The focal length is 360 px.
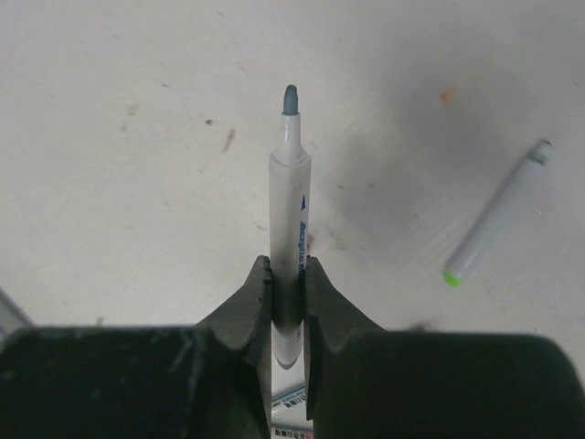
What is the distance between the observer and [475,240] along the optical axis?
183 millimetres

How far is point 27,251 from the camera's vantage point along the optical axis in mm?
273

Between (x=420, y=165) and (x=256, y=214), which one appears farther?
(x=256, y=214)

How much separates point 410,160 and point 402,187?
0.014 meters

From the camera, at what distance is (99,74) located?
0.220m

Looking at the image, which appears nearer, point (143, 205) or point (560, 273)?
point (560, 273)

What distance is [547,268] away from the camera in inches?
7.10

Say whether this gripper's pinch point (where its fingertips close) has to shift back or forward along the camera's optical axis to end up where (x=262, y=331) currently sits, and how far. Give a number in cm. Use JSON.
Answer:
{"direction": "back", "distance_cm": 7.0}

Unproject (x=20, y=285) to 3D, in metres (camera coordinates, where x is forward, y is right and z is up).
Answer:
(0.284, -0.221, -0.052)

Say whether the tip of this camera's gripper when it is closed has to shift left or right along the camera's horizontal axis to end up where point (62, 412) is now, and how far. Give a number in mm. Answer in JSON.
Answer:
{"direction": "left", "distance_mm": 18}

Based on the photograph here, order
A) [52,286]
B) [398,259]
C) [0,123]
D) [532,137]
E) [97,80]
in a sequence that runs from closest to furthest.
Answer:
[532,137] < [398,259] < [97,80] < [0,123] < [52,286]

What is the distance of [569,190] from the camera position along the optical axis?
0.557 ft

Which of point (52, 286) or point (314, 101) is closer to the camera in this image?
point (314, 101)

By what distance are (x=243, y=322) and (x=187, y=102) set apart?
0.548ft

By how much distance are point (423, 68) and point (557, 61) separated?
0.057 metres

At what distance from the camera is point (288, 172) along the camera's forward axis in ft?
0.323

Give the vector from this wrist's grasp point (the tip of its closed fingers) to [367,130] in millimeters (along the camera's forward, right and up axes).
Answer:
(38, 40, 66)

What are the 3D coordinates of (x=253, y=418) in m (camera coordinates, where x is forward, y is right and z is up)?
(0.073, -0.008, -0.040)

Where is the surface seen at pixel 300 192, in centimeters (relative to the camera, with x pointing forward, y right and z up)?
(10.2, 0.2, 0.8)

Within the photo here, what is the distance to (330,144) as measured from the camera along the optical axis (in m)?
0.194

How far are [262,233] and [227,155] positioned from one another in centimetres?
5.1

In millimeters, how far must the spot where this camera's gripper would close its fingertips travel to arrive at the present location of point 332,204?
63

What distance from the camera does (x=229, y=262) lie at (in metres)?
0.228

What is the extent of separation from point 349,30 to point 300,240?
0.125 meters

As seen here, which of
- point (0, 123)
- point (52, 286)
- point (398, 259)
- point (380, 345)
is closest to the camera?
point (380, 345)

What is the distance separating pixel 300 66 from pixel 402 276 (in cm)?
12.8

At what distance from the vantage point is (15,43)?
23.1 cm
